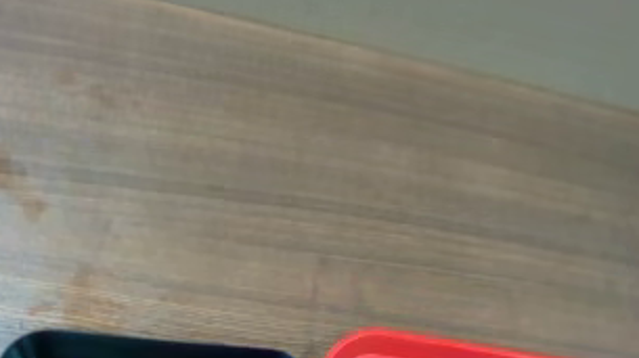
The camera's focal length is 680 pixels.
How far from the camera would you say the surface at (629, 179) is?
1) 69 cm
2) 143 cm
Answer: 1
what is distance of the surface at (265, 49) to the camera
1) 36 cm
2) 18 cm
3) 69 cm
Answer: 3
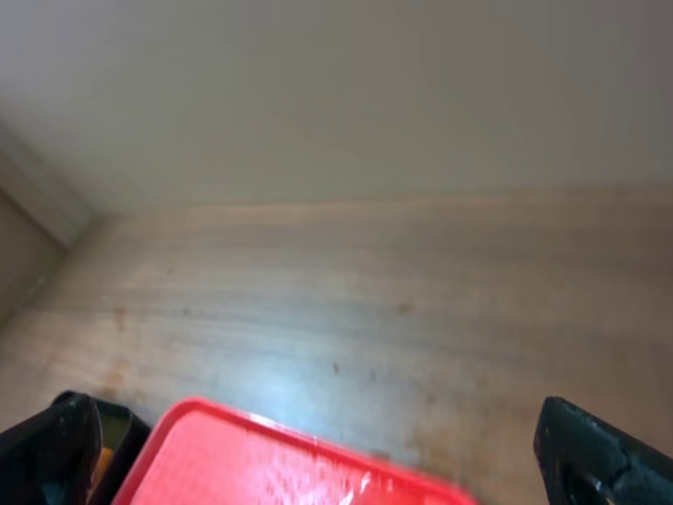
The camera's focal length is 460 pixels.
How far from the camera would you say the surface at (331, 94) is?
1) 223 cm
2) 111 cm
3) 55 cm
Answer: 3
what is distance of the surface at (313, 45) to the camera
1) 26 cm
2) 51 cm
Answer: 2
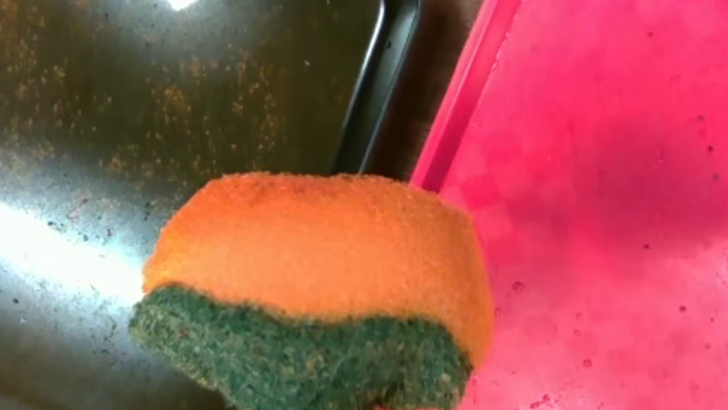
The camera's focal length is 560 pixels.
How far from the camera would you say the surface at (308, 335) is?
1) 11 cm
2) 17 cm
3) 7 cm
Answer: 3
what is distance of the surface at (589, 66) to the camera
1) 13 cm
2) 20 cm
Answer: 2
